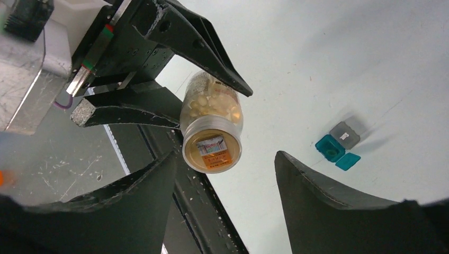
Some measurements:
Q: How far are the tips of the gripper jaws from the bottle seen at 210,120?
A: ~2.4 centimeters
